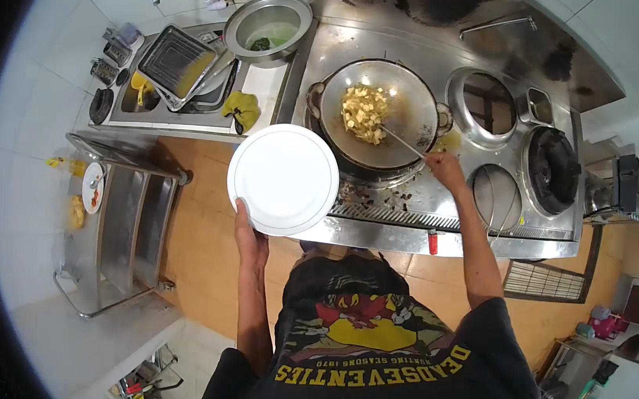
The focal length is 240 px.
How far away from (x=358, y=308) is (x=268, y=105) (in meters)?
0.67

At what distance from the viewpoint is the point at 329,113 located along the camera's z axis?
61.2 cm

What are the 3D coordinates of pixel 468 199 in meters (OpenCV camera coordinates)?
(0.286, 0.003, 0.398)

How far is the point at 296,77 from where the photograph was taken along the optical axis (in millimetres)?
671

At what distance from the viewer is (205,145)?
4.421 ft

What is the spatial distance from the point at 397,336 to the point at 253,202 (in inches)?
14.22

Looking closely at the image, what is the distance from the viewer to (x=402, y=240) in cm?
62.5

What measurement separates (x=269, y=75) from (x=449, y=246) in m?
0.82

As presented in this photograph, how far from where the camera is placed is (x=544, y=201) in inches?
23.82

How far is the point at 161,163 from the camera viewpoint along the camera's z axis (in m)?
1.23

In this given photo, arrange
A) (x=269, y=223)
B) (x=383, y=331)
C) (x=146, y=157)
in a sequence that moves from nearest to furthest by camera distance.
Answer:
(x=383, y=331)
(x=269, y=223)
(x=146, y=157)

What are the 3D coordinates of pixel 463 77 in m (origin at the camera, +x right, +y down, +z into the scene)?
(0.487, -0.421, 0.638)

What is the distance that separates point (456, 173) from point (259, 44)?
762mm

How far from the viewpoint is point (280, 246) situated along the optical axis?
59.35 inches

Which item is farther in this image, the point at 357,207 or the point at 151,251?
the point at 151,251

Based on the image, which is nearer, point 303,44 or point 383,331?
point 383,331

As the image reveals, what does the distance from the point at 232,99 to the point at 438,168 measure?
0.68 metres

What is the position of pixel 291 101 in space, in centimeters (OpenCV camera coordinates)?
(-9.1, -29.3, 67.9)

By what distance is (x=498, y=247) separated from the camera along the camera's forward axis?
617 mm

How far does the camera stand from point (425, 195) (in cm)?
67.6

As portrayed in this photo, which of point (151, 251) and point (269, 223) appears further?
point (151, 251)

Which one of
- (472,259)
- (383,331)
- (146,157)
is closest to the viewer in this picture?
(383,331)

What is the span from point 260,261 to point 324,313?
15.5cm
